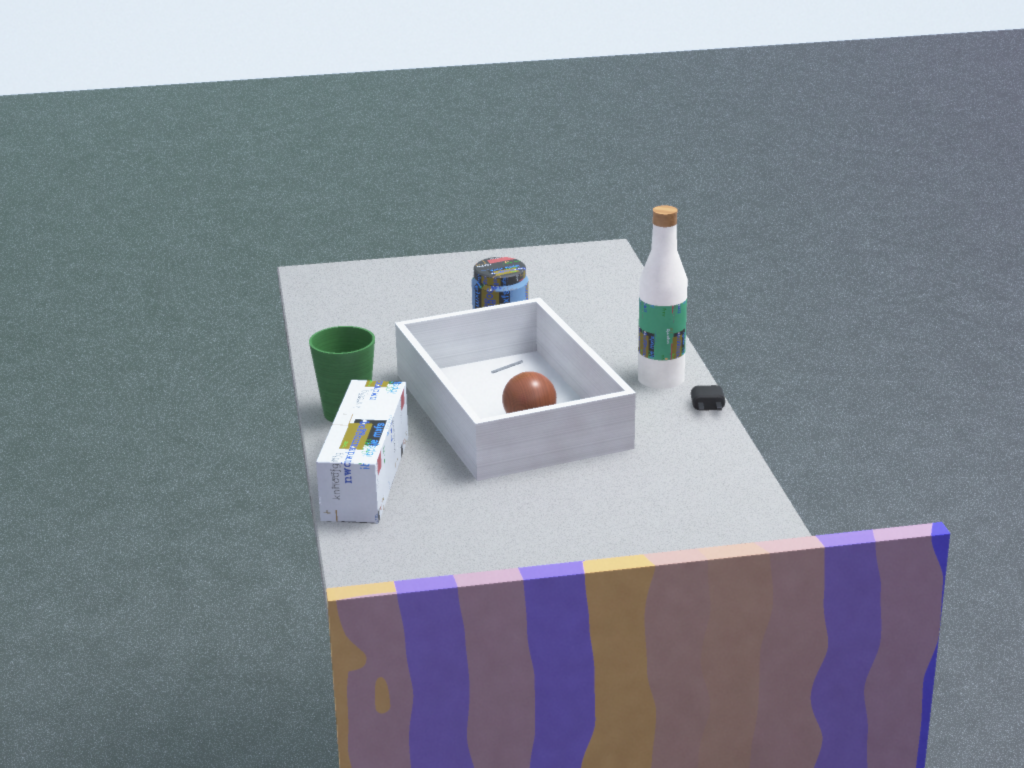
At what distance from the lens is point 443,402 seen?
213.9cm

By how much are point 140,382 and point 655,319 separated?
2374 mm

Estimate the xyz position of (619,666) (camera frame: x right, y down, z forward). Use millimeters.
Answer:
(95, 251, 1585)

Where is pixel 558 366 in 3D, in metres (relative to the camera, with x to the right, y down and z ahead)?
(0.060, -0.023, 2.300)

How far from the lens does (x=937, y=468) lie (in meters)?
3.90

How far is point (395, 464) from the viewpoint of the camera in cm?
207.8

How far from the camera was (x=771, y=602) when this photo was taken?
5.194 feet

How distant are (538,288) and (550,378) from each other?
297 millimetres

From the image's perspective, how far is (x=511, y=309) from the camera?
7.636ft

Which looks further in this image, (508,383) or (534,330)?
(534,330)

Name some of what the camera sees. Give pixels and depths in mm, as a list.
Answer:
- ball (528, 392): 2139 mm
- bottle (662, 307): 2219 mm

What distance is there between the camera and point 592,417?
2.09m

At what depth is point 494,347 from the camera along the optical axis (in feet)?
7.68

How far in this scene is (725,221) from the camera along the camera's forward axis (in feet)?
17.16

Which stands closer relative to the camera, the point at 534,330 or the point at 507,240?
the point at 534,330

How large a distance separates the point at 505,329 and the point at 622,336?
0.17 m

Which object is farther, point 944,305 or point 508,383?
point 944,305

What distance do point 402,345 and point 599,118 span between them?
395.9cm
